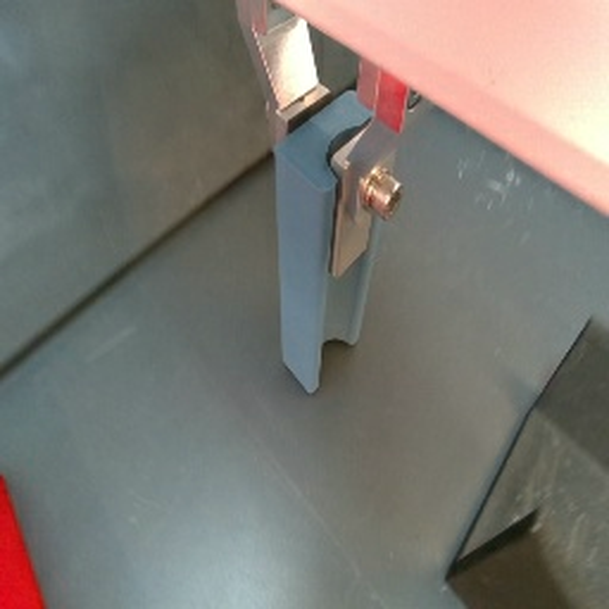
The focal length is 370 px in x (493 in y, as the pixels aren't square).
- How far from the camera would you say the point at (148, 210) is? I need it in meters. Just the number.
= 0.232
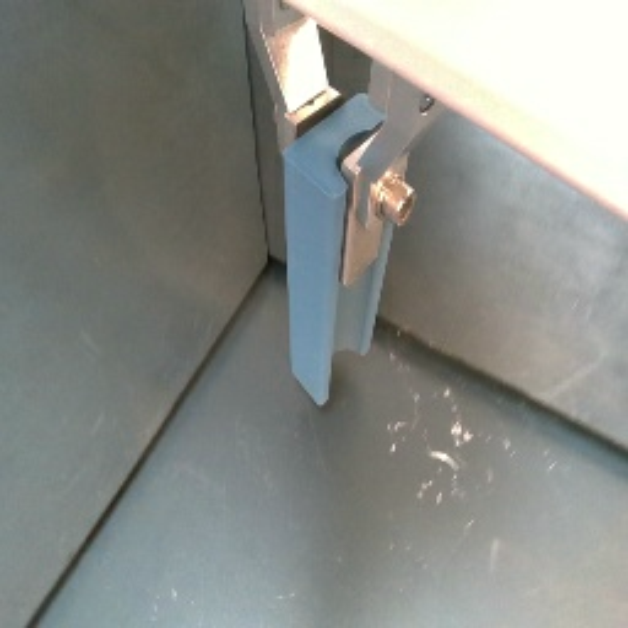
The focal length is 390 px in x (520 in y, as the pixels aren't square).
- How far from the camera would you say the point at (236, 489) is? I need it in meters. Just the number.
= 0.188
